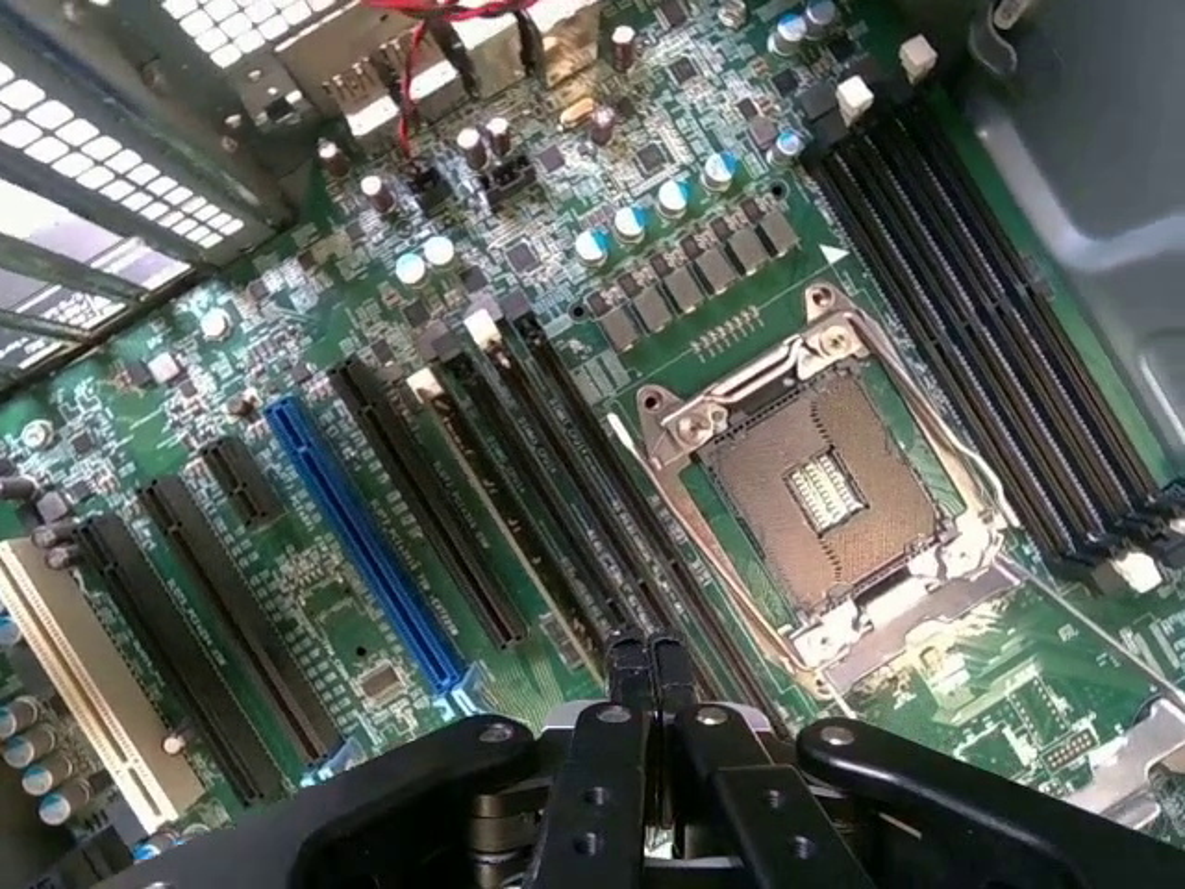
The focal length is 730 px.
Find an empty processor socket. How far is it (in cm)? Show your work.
Pixel: (815, 484)
Opposite edges: (770, 405), (876, 579)
Apparent span = √((876 - 770)² + (579 - 405)²) = 204 px
Actual span ≈ 5.7 cm
Distance = focal length × actual span / apparent span = 730 × 5.7 / 204 = 20.4 cm
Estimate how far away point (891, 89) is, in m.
0.188
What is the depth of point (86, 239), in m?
0.163
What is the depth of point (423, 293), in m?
0.205
